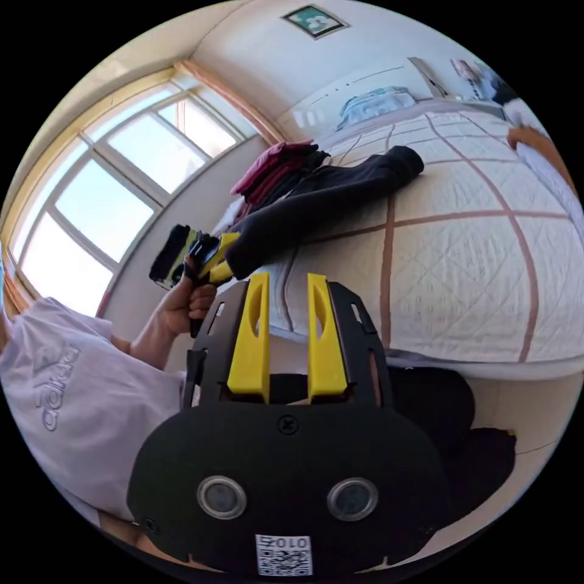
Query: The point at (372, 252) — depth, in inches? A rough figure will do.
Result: 10 in
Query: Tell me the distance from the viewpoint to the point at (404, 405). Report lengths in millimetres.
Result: 165 mm
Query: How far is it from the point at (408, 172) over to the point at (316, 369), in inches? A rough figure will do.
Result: 16 in
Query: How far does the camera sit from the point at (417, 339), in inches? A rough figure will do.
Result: 8 in
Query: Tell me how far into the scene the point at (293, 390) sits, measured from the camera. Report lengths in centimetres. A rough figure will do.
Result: 29 cm
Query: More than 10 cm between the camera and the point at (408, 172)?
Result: yes
